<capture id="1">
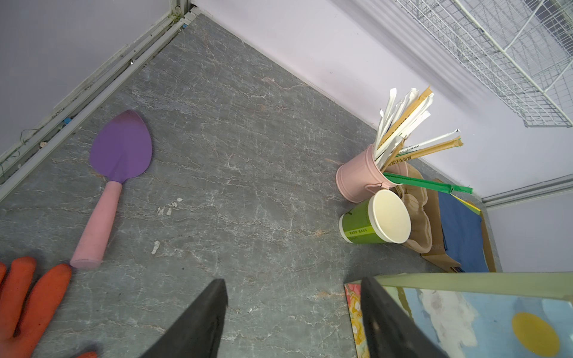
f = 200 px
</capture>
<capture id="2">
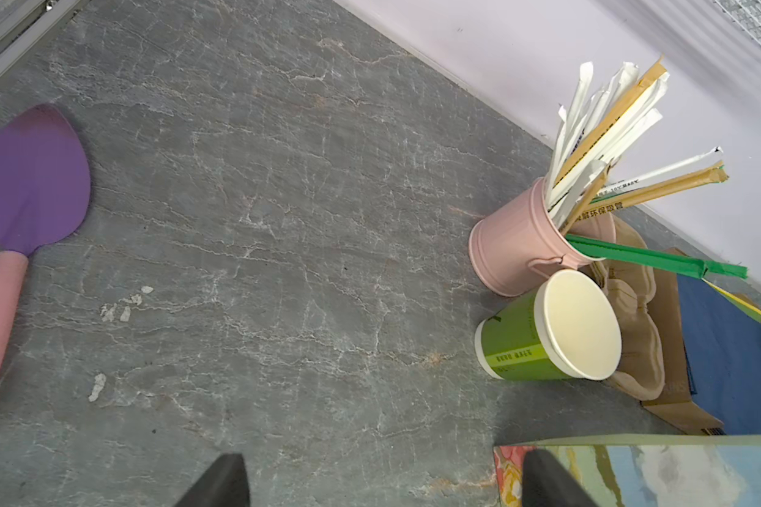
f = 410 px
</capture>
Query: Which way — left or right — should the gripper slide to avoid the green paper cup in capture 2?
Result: left
